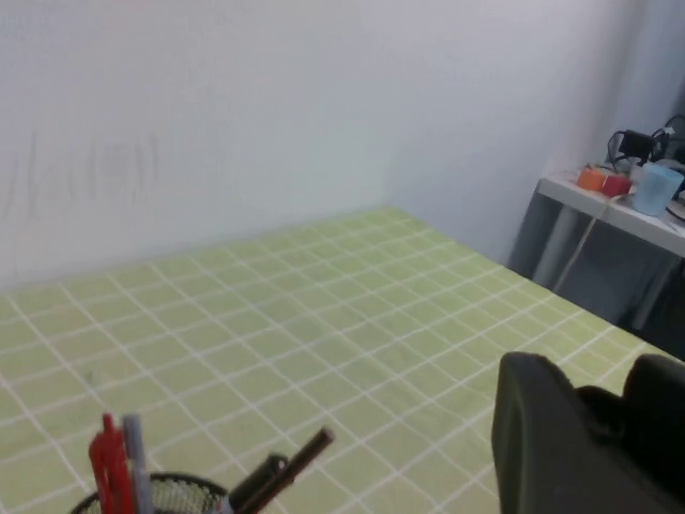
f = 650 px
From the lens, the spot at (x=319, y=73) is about 0.74m away.
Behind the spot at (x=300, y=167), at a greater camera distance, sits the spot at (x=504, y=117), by 0.28m.
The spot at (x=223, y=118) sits 0.67m from the camera.
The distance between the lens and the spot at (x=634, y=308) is 2.10m.
